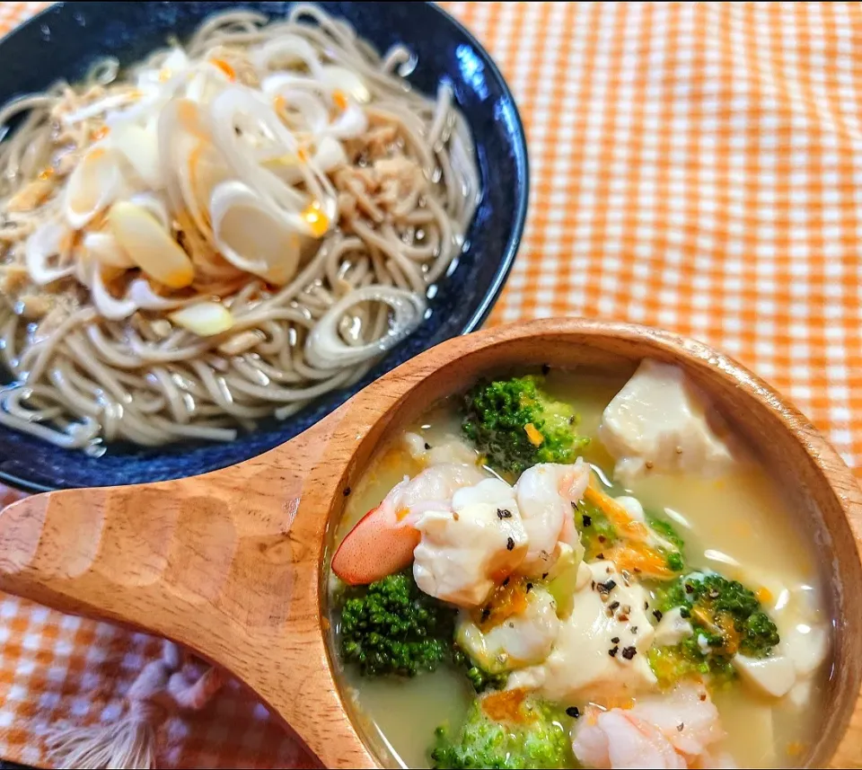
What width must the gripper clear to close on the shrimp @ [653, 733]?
0.016 metres
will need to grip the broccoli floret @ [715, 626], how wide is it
0.027 metres
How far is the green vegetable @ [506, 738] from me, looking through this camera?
0.276 metres
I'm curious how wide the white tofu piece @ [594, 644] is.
0.026 metres
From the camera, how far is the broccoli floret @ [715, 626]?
0.283 metres
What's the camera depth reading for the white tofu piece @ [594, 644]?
0.277 metres
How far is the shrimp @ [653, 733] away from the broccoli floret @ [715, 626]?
0.032 metres
